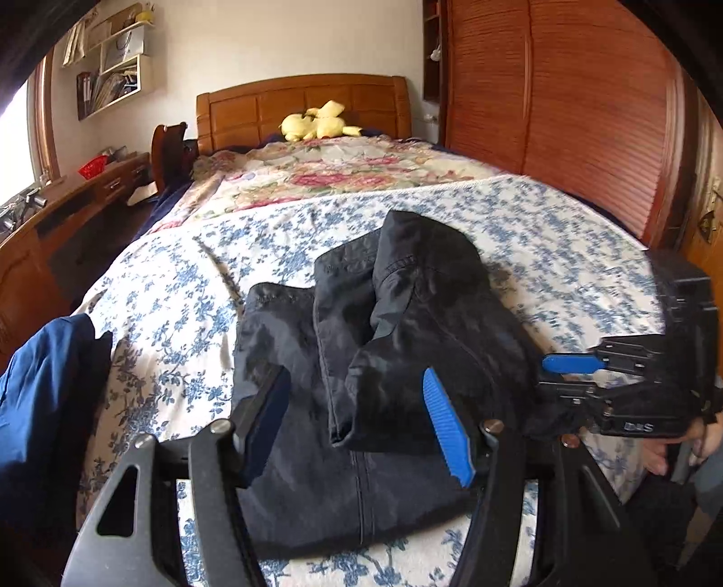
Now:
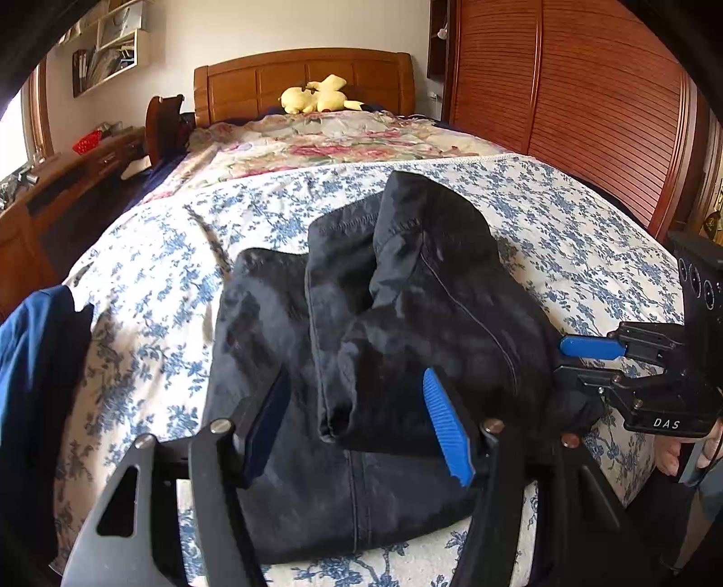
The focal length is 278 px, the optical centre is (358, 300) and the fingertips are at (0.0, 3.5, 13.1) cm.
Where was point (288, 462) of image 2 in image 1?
[303, 468]
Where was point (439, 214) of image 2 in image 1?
[431, 250]
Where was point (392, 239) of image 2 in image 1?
[389, 276]
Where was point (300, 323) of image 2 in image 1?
[311, 353]
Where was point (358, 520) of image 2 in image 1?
[363, 518]
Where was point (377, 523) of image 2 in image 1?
[380, 521]
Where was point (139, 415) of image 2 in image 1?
[164, 434]
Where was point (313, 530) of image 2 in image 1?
[326, 527]
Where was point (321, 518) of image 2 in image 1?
[333, 516]
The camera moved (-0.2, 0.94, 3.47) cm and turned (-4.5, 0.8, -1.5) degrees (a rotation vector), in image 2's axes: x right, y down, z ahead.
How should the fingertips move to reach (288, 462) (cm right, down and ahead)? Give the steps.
Same point in image 1: (303, 468)
Lens distortion: too large to triangulate
Depth ≈ 14.7 cm
Right of the camera ≈ -4.4 cm
Down from the camera ≈ 10.1 cm
From the fingertips = (right, down, depth) - fingertips = (-4.4, 10.1, 14.7) - (0.0, 3.5, 13.1) = (-4.4, 6.6, 1.6) cm
Between the fingers? no
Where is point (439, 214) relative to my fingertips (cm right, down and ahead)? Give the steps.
Same point in image 1: (431, 250)
Lens distortion: too large to triangulate
Depth ≈ 27.2 cm
Right of the camera ≈ 8.4 cm
Down from the camera ≈ -8.9 cm
From the fingertips = (right, down, depth) - fingertips = (8.4, -8.9, 27.2) - (0.0, 3.5, 13.1) = (8.4, -12.4, 14.1) cm
Between the fingers? no
